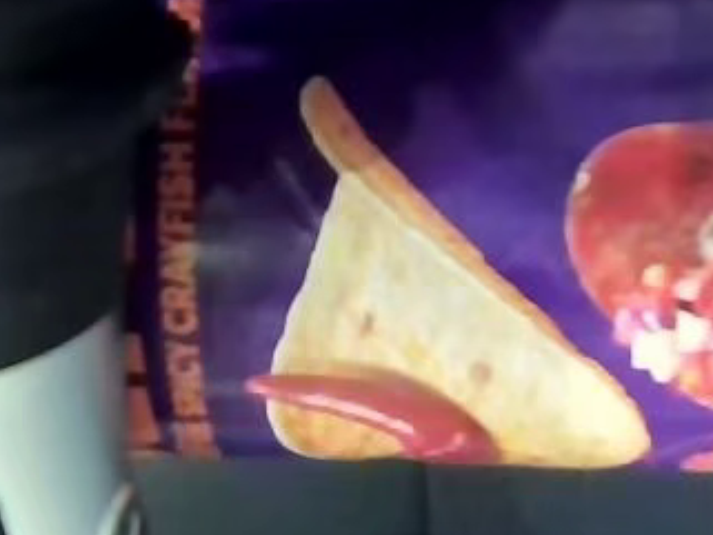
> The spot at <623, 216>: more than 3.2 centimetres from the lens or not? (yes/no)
Yes.
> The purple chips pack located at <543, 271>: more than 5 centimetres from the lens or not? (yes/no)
Yes.
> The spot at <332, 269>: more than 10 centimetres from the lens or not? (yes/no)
No.
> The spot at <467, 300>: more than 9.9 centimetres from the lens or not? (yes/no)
No.
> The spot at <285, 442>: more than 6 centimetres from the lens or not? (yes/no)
Yes.
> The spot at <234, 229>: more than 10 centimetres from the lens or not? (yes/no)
No.
